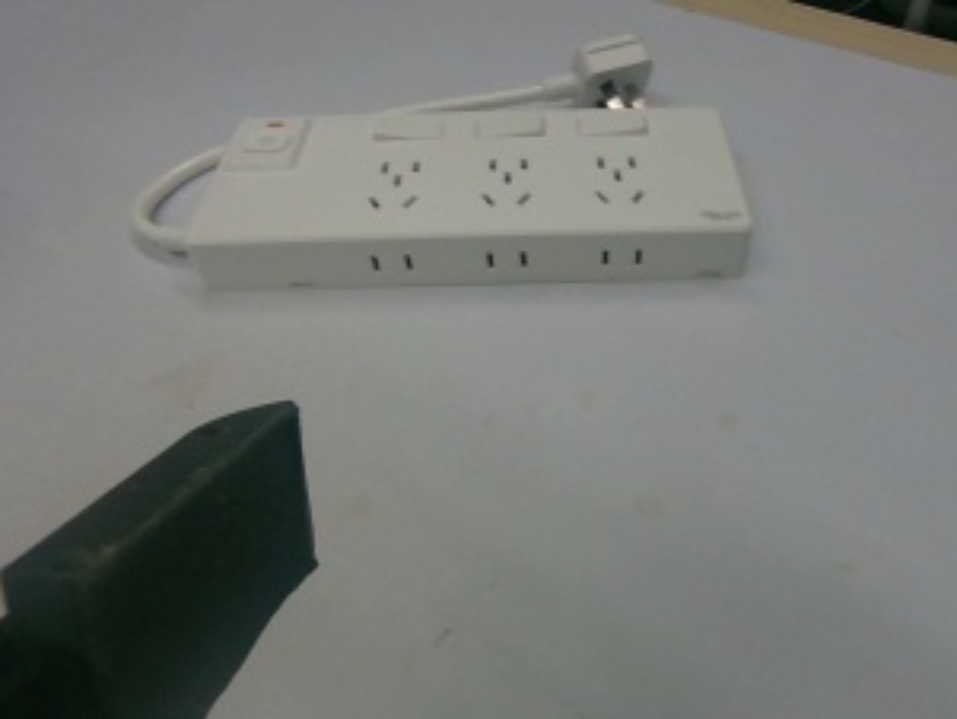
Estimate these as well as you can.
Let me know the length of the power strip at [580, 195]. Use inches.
Around 8 in long.
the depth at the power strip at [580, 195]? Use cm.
Depth: 27 cm.
